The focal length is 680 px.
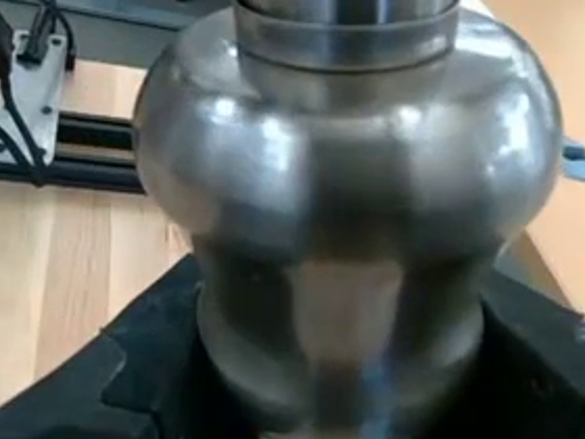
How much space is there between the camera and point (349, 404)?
2.77 inches

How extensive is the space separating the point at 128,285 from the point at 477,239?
0.44m

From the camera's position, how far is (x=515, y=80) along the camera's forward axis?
2.49 inches

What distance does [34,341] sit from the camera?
0.42 meters

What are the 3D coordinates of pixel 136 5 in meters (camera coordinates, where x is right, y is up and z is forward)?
(-0.515, 0.707, 2.159)

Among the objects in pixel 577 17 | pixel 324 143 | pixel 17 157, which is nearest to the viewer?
pixel 324 143

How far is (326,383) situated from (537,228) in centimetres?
51.9

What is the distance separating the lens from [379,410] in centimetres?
7.1

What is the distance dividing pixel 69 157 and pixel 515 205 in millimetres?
513

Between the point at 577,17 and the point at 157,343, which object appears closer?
the point at 157,343

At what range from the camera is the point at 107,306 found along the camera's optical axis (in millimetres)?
460

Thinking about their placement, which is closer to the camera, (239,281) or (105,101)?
(239,281)

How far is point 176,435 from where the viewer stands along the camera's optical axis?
66 millimetres

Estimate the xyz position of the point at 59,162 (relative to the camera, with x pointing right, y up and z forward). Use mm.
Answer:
(-186, 46, 528)

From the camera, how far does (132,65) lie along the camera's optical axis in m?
1.92

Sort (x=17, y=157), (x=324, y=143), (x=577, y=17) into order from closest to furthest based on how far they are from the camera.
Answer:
1. (x=324, y=143)
2. (x=17, y=157)
3. (x=577, y=17)

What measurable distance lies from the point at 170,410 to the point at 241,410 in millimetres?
13

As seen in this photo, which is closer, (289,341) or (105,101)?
(289,341)

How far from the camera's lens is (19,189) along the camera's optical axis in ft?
1.68

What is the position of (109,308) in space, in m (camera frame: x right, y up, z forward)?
(-0.125, -0.060, 0.459)

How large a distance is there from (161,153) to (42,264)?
438 mm

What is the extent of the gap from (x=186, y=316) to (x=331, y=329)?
20 millimetres

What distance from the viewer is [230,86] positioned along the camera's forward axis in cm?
6.1
